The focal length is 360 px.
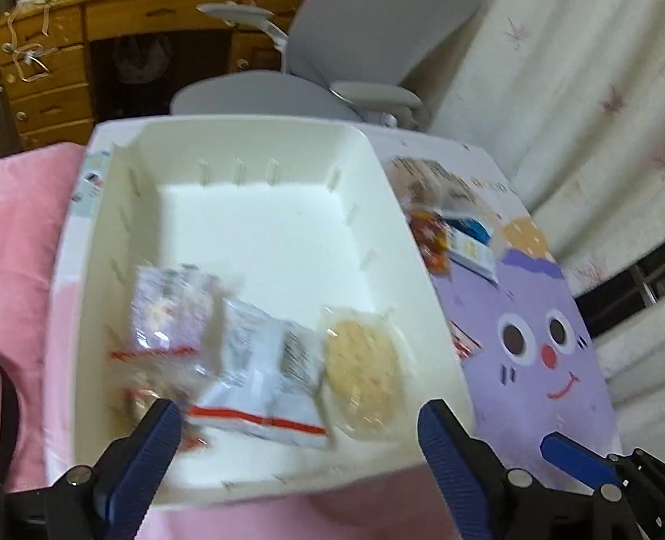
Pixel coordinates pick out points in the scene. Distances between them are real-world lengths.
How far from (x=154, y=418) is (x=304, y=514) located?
19.1 cm

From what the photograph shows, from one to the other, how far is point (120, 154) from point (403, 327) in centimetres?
29.5

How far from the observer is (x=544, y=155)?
0.508 meters

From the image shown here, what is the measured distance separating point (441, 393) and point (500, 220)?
0.357 metres

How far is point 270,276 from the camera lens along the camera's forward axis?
323 millimetres

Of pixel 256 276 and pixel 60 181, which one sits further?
pixel 60 181

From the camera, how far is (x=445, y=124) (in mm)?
711

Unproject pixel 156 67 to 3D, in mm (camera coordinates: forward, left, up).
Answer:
(1180, 700, 881)

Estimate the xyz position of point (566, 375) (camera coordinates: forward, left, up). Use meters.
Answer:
(0.373, -0.308, -0.124)

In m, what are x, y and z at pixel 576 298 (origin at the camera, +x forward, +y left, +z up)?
(0.466, -0.389, -0.031)

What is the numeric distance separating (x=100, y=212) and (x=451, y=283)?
354 mm

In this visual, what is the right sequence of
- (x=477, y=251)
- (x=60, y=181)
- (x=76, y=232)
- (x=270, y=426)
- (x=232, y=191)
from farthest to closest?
1. (x=60, y=181)
2. (x=477, y=251)
3. (x=232, y=191)
4. (x=76, y=232)
5. (x=270, y=426)

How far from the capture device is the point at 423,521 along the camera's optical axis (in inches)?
9.27

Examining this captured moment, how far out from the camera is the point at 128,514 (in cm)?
6.1

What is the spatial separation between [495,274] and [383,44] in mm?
632

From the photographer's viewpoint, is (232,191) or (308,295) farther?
(232,191)

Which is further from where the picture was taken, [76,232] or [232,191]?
[232,191]

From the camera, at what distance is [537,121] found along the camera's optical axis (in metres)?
0.529

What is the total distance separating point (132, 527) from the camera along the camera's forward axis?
0.061 metres

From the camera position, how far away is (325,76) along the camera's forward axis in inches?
35.36

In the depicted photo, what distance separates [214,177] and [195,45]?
1.317 metres

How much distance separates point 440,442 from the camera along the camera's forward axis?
0.094 metres

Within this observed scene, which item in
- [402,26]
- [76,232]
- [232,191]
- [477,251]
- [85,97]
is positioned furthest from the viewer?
[85,97]
